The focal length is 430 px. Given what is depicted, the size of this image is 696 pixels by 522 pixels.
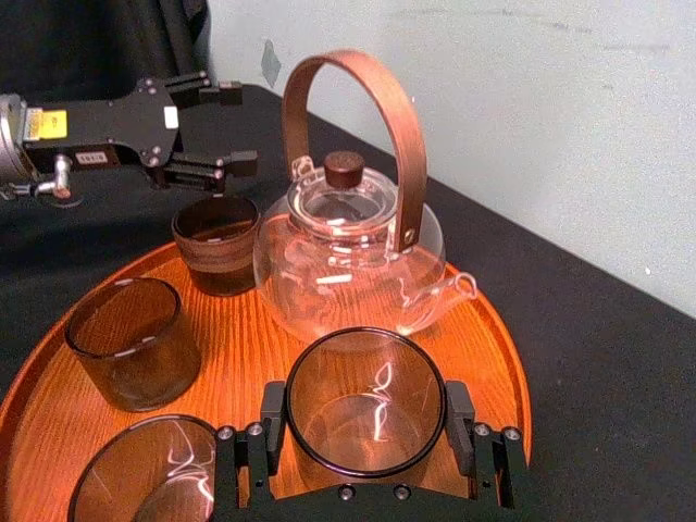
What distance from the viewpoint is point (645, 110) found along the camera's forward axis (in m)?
0.310

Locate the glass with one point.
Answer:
(363, 371)

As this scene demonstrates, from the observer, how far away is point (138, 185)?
0.508 metres

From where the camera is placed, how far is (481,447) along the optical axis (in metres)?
0.152

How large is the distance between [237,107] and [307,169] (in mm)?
455

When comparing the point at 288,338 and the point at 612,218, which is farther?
the point at 612,218

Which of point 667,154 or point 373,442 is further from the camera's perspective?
point 667,154

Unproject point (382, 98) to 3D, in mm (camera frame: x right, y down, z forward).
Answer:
(16, -86, 216)

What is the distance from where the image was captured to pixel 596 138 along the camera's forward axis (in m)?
0.345

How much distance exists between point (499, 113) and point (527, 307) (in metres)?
0.191

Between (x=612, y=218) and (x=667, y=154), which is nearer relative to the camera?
(x=667, y=154)

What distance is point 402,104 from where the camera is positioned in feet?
0.720

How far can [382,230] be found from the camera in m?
0.269

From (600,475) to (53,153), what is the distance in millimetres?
393

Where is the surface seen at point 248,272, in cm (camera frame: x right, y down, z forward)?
(-8.2, 0.4, 34.3)

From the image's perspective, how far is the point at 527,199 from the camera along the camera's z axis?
42.1cm

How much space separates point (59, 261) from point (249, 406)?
260mm

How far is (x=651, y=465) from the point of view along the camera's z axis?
24.4 cm
